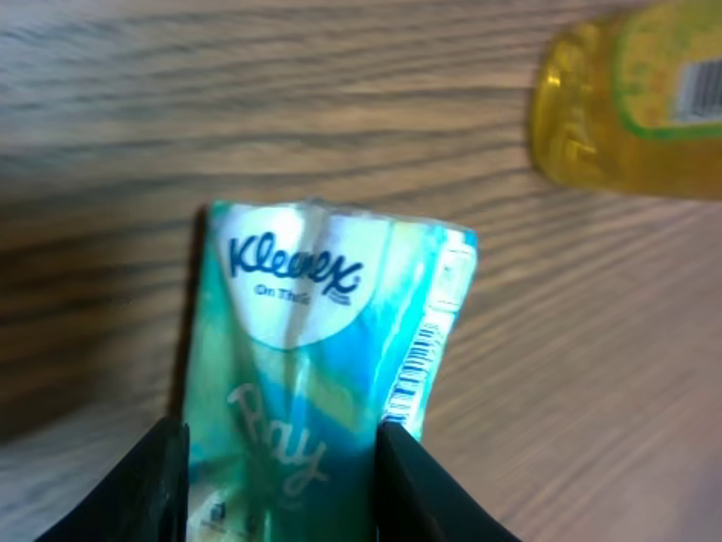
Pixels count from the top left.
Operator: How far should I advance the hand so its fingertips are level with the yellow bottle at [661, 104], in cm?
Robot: Roughly 7.1 centimeters.
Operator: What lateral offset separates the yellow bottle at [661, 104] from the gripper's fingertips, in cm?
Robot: Right 10.1 centimeters.
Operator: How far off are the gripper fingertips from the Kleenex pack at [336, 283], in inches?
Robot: Roughly 1.4 inches.
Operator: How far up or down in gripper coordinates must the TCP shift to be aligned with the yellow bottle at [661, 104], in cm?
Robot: Up 5.5 centimeters.
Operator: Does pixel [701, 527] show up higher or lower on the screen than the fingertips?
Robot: Lower.
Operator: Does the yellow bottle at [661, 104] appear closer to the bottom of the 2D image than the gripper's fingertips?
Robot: No.
